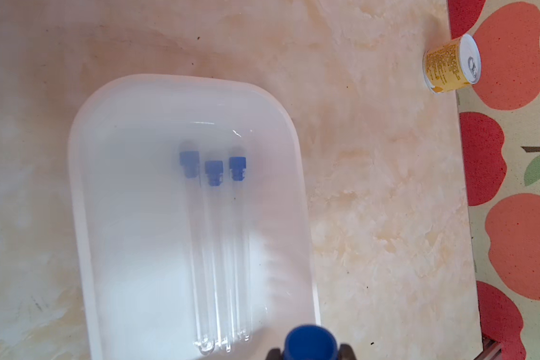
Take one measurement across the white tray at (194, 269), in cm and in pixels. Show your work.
Actual size ≈ 16.4 cm
Edge pixels: (82, 282), (310, 256)
Size in the image = √((310 − 82)² + (282 − 256)²) = 229 px
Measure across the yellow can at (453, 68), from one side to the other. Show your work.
Actual size ≈ 7.1 cm
Edge pixels: (443, 46), (462, 87)
Size in the image = √((462 − 443)² + (87 − 46)²) = 45 px
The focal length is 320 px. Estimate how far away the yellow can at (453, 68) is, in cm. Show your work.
Depth = focal length × actual size ÷ size in the image = 320 × 7.1 ÷ 45 = 50.5 cm
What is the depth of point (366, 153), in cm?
43.5
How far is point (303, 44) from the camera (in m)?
0.378
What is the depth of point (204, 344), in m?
0.276
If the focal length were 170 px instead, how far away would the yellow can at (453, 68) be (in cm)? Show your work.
Depth = focal length × actual size ÷ size in the image = 170 × 7.1 ÷ 45 = 26.8 cm
